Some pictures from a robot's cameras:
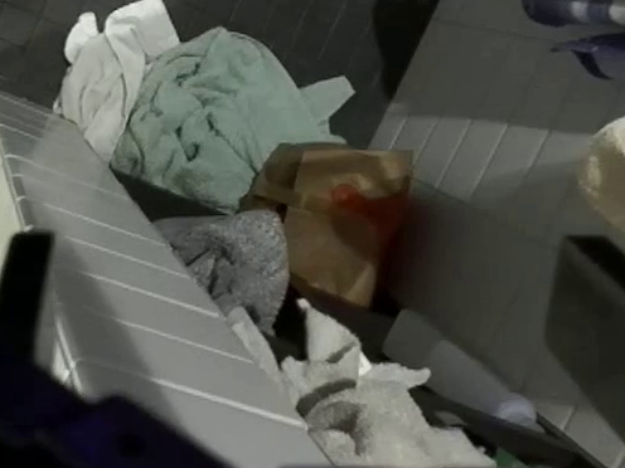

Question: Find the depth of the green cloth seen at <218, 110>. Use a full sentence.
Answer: Looking through the camera, the green cloth seen at <218, 110> is about 130.0 cm away.

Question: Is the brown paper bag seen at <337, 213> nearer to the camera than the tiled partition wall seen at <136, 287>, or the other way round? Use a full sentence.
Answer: Checking the tiled partition wall seen at <136, 287> against the brown paper bag seen at <337, 213>, the one with less depth is the tiled partition wall.

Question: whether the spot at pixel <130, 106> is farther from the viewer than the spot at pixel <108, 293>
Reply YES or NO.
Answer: YES

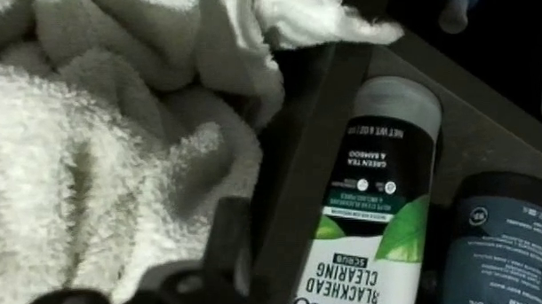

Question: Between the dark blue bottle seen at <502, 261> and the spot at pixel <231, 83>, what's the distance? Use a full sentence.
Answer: The distance from the dark blue bottle seen at <502, 261> to the spot at pixel <231, 83> is 17.2 cm.

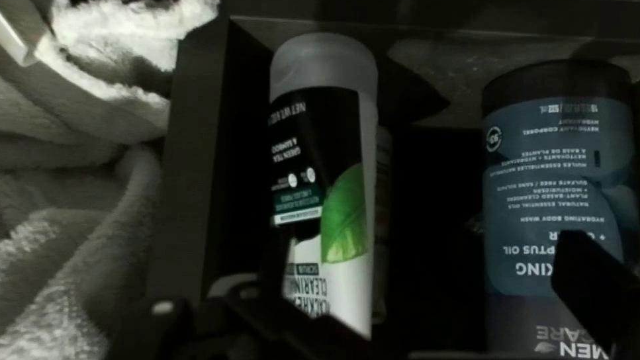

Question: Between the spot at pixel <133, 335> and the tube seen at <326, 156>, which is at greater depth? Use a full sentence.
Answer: Between the spot at pixel <133, 335> and the tube seen at <326, 156>, the one lying at greater depth is the tube seen at <326, 156>.

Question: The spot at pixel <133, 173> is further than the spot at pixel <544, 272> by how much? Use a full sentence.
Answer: The difference in camera distance, the spot at pixel <133, 173> minus the spot at pixel <544, 272>, is 2.9 cm.

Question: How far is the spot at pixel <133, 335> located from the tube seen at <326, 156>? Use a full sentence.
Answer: The segment joining the spot at pixel <133, 335> and the tube seen at <326, 156> has a length of 10.1 cm.

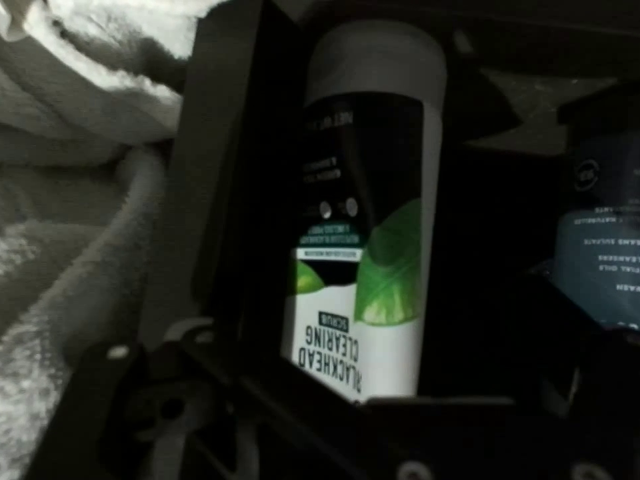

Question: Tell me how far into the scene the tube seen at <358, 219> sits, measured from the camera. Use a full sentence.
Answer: In camera coordinates, the tube seen at <358, 219> has a depth of 14.1 cm.

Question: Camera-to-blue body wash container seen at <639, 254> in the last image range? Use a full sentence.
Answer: The estimated depth of the blue body wash container seen at <639, 254> in the last image from the camera is 15.4 cm.

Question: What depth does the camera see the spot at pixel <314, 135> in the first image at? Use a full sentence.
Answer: The range from the camera to the spot at pixel <314, 135> in the first image is 136.1 cm.

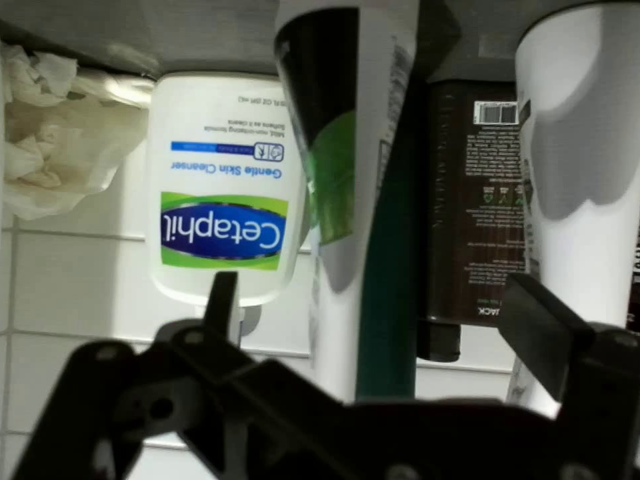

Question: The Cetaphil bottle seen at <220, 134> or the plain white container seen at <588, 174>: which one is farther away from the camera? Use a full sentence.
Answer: Comparing how far the Cetaphil bottle seen at <220, 134> and the plain white container seen at <588, 174> are from the camera, the farther is the Cetaphil bottle.

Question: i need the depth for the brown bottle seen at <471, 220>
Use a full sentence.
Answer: Relative to the camera, the brown bottle seen at <471, 220> sits at a depth of 29.1 cm.

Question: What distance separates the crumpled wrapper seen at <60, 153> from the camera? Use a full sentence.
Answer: From where the picture was taken, the crumpled wrapper seen at <60, 153> is about 29.2 cm away.

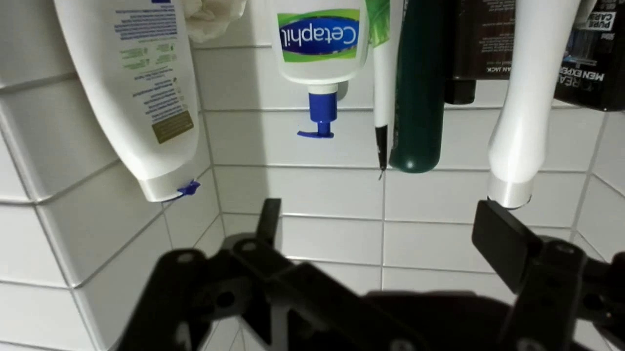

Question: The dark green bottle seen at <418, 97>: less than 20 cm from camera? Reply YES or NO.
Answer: NO

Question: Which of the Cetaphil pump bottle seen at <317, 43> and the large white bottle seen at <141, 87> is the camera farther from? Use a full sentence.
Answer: From the camera's viewpoint, the farther of the Cetaphil pump bottle seen at <317, 43> and the large white bottle seen at <141, 87> is the Cetaphil pump bottle.

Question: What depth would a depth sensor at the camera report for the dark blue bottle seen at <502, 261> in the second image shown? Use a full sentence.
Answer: The dark blue bottle seen at <502, 261> in the second image shown has a depth from the camera of 34.1 cm.

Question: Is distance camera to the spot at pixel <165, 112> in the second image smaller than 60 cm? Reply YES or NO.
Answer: YES

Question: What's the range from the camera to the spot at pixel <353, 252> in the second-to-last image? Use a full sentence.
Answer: Seen from the camera, the spot at pixel <353, 252> in the second-to-last image lies at a depth of 14.0 cm.

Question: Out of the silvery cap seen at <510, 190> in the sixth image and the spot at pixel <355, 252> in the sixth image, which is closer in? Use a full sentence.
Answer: When the silvery cap seen at <510, 190> in the sixth image and the spot at pixel <355, 252> in the sixth image are compared by distance to the camera, the closer is the silvery cap seen at <510, 190> in the sixth image.

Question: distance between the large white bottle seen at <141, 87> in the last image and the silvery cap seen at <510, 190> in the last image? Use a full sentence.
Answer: distance from the large white bottle seen at <141, 87> in the last image to the silvery cap seen at <510, 190> in the last image is roughly 29.7 cm

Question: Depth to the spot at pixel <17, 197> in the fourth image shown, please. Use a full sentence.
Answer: The photo places the spot at pixel <17, 197> in the fourth image shown at a depth of 16.4 cm.

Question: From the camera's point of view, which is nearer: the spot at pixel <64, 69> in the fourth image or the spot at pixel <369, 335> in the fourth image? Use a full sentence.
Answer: Looking at the spot at pixel <64, 69> in the fourth image and the spot at pixel <369, 335> in the fourth image, what sits nearer the lens is the spot at pixel <369, 335> in the fourth image.

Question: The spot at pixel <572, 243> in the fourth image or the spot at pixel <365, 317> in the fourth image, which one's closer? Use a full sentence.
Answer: Weighing the spot at pixel <365, 317> in the fourth image against the spot at pixel <572, 243> in the fourth image for camera distance, the nearer is the spot at pixel <365, 317> in the fourth image.

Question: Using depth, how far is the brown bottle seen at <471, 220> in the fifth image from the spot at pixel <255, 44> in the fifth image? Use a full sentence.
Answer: The vector from the brown bottle seen at <471, 220> in the fifth image to the spot at pixel <255, 44> in the fifth image has a length of 15.5 cm.

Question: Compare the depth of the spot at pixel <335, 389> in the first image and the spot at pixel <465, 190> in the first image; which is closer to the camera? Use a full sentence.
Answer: From the camera's viewpoint, the closer of the spot at pixel <335, 389> in the first image and the spot at pixel <465, 190> in the first image is the spot at pixel <335, 389> in the first image.

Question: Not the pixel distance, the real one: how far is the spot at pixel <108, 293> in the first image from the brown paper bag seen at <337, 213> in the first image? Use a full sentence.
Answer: Taking depth into account, the spot at pixel <108, 293> in the first image and the brown paper bag seen at <337, 213> in the first image are 62.3 cm apart.

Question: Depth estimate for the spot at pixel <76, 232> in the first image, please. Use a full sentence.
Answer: From where the picture was taken, the spot at pixel <76, 232> in the first image is about 66.8 cm away.

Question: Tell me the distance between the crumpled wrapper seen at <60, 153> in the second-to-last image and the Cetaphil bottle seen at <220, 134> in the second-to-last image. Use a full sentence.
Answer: Between the crumpled wrapper seen at <60, 153> in the second-to-last image and the Cetaphil bottle seen at <220, 134> in the second-to-last image, the distance is 10.1 cm.

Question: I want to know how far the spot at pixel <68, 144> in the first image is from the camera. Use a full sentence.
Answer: Measured from the camera, the spot at pixel <68, 144> in the first image is 105.9 cm away.

